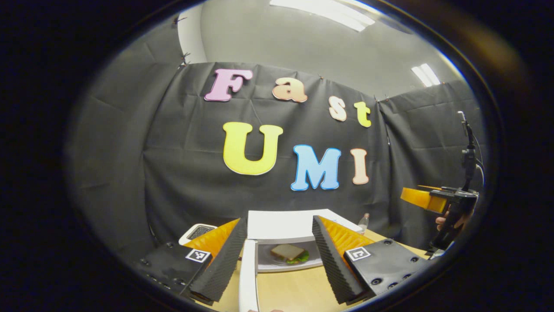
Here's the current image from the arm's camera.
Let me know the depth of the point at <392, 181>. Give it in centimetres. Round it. Maybe 87 centimetres.
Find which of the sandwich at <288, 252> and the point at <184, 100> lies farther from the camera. The point at <184, 100> is deeper.
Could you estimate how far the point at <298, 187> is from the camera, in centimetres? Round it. Approximately 82 centimetres.
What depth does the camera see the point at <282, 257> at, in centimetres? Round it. Approximately 48 centimetres.
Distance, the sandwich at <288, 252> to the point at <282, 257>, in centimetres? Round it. Straight line: 4 centimetres.
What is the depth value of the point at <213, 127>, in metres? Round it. The camera is 0.73 metres from the point at <213, 127>.
